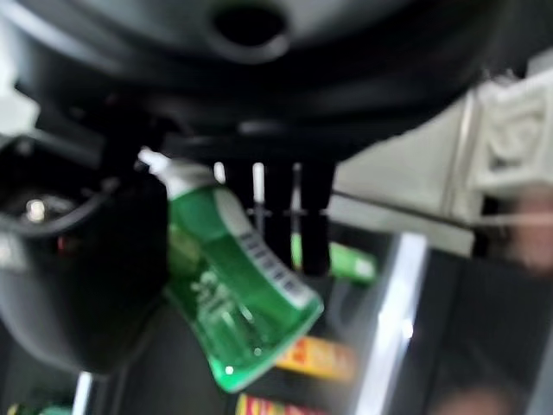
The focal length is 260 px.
> Would you say the point at (232,255) sits under 2.6 in away from the camera? Format: JSON
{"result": false}
> depth of the point at (118,341)
Measure in inches. Format: JSON
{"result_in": 3.0}
> does the camera sit more than 2 in from the point at (270,261)
Format: JSON
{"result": true}
> Compute the norm of the vector from the point at (300,190) to the point at (389,121). Measure in inches. Format: JSON
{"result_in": 3.3}
> Would the point at (224,344) be farther from the viewpoint than the point at (300,190)? Format: JSON
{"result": false}
> The point at (389,121) further away than the point at (138,340)? Format: JSON
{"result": false}
